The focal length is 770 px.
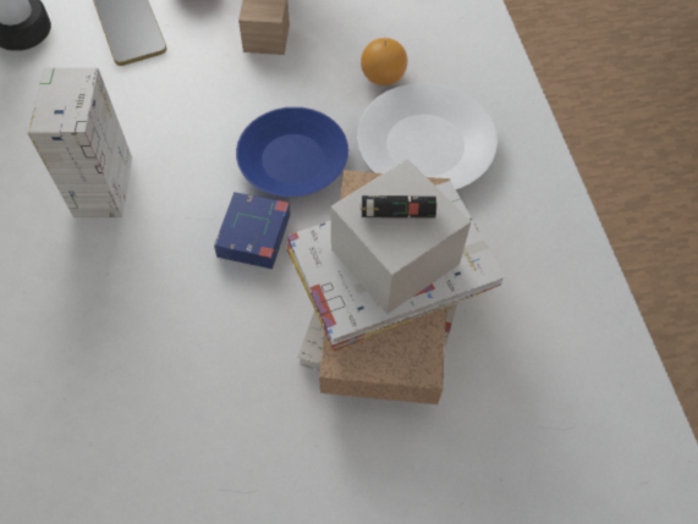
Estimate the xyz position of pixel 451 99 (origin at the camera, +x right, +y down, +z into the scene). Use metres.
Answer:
(0.134, -0.213, 1.023)

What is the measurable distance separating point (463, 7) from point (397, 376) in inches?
24.00

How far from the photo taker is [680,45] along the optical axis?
7.224ft

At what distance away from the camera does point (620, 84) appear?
2.128 meters

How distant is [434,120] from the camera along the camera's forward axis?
40.20 inches

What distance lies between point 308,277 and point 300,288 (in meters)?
0.101

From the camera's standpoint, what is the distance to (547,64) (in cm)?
216.4

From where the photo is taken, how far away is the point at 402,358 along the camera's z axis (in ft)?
2.578

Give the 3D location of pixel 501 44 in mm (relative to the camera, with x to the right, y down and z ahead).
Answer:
(213, -304, 1095)

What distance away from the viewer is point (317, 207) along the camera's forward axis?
3.138 ft

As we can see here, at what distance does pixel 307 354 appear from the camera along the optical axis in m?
0.836

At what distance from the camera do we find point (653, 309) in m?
1.792

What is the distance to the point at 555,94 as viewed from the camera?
6.921 ft

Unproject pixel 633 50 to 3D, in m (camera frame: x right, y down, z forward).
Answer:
(0.792, -0.588, 2.191)
